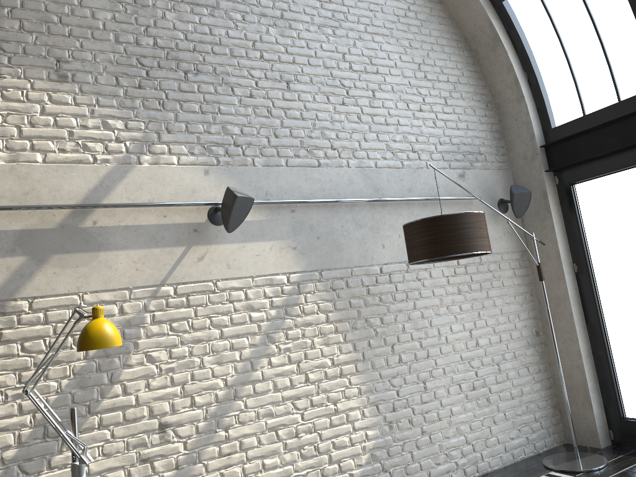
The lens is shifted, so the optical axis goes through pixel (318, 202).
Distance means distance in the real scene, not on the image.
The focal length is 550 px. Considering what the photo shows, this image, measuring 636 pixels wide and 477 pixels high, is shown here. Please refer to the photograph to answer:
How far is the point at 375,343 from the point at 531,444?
1.79 m

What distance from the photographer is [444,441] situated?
13.9ft

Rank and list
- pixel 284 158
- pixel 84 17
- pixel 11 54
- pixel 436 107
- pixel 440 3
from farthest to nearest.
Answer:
pixel 440 3 > pixel 436 107 > pixel 284 158 > pixel 84 17 > pixel 11 54

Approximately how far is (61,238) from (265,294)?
1.34 m

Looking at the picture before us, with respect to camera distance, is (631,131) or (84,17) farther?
(631,131)

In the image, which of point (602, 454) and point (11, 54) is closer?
point (11, 54)

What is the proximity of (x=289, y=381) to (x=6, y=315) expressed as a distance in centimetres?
178

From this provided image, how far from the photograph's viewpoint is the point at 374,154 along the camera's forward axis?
4.53 m

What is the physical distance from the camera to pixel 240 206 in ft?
11.6

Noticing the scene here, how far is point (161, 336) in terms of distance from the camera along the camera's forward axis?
3.39 meters

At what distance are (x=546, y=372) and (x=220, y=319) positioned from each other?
3110 millimetres

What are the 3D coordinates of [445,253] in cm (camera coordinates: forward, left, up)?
(347, -80, -32)

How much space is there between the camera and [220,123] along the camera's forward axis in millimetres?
3920

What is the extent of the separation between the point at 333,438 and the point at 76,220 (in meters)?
2.24

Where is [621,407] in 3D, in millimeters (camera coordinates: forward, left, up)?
(4584, -2530, -1709)

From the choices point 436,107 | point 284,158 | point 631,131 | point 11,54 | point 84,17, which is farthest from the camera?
point 436,107

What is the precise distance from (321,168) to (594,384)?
9.85ft

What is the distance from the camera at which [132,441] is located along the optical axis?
10.4 feet

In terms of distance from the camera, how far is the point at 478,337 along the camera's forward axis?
4647 mm

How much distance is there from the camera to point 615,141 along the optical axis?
4.52 metres

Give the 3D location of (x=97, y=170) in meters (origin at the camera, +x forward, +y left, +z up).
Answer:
(3.42, 1.37, 0.20)

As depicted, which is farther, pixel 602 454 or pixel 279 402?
pixel 602 454

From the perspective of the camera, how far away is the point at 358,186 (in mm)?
4378
